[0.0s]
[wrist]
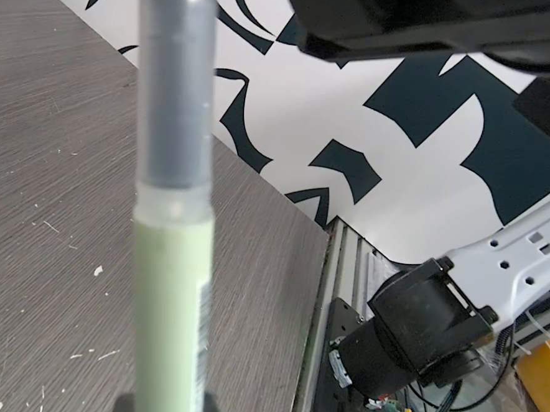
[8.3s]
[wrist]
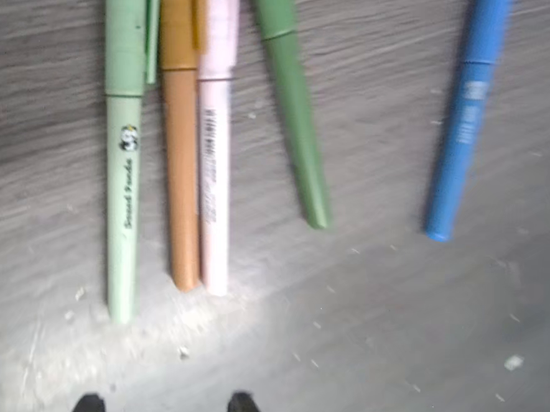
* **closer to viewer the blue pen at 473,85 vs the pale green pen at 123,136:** The pale green pen.
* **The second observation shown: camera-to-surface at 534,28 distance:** 253 millimeters.
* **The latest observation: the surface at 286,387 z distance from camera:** 216 millimeters.
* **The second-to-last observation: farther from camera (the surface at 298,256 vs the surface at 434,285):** The surface at 298,256.
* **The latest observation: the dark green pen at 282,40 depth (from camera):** 161 millimeters.
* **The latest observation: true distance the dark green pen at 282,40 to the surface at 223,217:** 67 millimeters.
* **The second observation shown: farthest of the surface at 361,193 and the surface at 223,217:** The surface at 361,193.
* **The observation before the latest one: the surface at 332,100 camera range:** 697 millimeters.
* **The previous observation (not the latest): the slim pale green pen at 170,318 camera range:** 59 millimeters.
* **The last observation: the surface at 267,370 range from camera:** 208 millimeters.
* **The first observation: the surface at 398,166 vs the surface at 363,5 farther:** The surface at 398,166.
